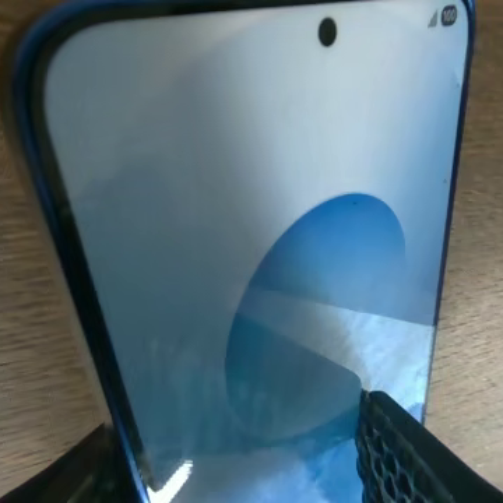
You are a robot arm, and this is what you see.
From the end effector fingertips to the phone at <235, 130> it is 2in.
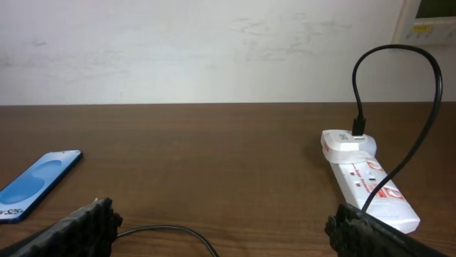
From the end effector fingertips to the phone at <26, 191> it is 16in.
